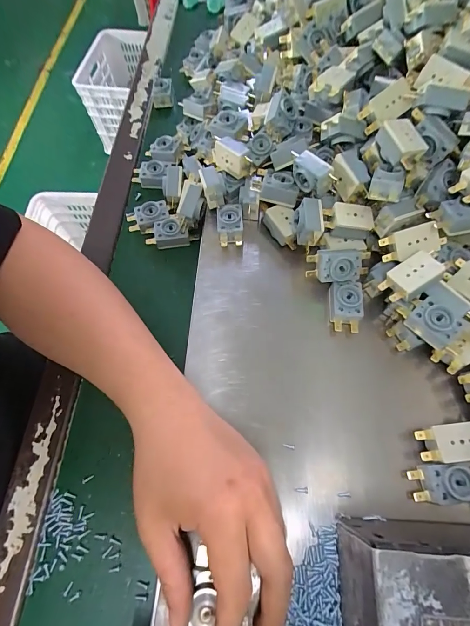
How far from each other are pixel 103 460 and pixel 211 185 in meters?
0.276

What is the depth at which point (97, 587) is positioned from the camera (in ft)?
0.818

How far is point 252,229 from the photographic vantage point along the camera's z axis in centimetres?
35.9

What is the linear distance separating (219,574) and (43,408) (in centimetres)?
21.4

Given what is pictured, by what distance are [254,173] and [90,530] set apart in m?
0.364

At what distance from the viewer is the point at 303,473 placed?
258mm

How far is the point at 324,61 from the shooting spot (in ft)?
1.173

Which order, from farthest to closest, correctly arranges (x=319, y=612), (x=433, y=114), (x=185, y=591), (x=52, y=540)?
(x=433, y=114) → (x=52, y=540) → (x=319, y=612) → (x=185, y=591)

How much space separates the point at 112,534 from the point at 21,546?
0.237ft

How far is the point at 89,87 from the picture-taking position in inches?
50.16

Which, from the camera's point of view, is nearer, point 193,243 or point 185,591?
point 185,591

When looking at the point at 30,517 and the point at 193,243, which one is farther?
the point at 193,243

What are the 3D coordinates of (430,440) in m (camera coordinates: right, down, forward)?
(0.151, 0.098, 0.253)

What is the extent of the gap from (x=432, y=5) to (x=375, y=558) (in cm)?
45.6

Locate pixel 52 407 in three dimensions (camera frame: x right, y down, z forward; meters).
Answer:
(-0.168, 0.087, 0.301)

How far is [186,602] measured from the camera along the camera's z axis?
0.631 feet

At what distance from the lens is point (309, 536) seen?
24.1 centimetres

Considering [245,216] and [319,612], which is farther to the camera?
[245,216]

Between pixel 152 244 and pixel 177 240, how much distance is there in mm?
29

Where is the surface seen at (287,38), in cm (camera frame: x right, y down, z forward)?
(6.4, -33.4, 40.0)

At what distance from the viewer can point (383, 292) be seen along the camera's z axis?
0.319 metres

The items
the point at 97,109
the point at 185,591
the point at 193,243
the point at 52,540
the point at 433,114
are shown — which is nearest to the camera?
the point at 185,591

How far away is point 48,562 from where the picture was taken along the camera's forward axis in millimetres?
257
